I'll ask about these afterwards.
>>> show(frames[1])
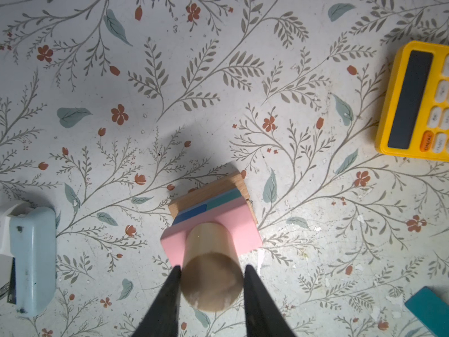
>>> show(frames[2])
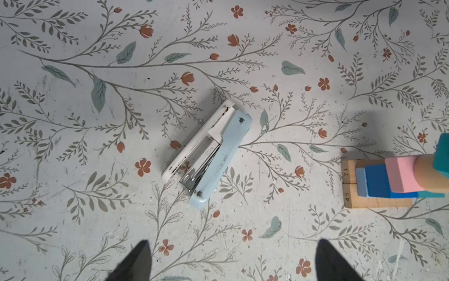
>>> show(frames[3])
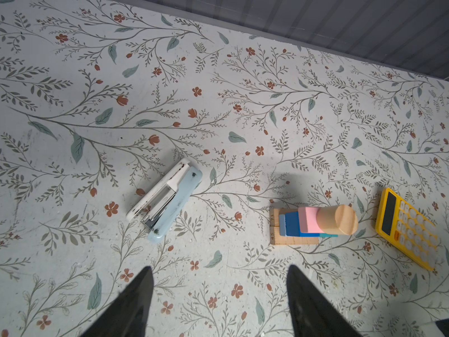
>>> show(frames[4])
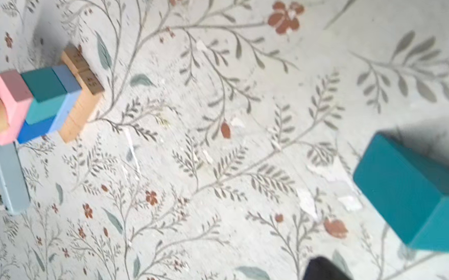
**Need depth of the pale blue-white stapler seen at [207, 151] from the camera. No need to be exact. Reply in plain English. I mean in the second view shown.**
The camera is 237 millimetres from the pale blue-white stapler seen at [207, 151].

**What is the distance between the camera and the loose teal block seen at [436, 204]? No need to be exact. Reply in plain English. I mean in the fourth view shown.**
The depth is 164 millimetres.

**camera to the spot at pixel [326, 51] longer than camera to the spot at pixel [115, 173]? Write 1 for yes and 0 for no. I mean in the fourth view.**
0

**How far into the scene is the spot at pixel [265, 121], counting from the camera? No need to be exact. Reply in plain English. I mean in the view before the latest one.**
Close to 344 millimetres.

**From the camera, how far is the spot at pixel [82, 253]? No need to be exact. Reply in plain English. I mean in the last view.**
Roughly 391 millimetres from the viewpoint.

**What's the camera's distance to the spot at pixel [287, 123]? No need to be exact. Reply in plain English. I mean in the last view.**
About 214 millimetres from the camera.

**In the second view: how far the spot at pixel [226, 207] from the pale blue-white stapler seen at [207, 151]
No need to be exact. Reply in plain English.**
Straight line: 63 millimetres.

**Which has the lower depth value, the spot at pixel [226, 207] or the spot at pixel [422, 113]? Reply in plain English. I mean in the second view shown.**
That's the spot at pixel [226, 207].

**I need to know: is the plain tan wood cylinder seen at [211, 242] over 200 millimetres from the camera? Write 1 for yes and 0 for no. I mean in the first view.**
0

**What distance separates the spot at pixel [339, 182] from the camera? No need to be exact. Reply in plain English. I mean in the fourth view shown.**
Around 212 millimetres.

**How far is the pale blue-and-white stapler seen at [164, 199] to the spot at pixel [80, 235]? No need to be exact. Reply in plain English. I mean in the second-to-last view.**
Straight line: 109 millimetres.

